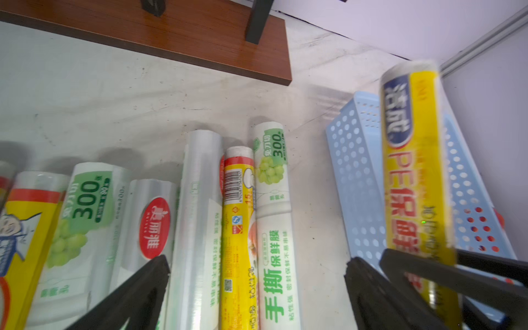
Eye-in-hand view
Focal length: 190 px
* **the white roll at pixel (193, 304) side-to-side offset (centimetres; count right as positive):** -6.1
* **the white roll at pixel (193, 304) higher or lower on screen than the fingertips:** lower
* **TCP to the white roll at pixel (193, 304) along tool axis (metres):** 0.033
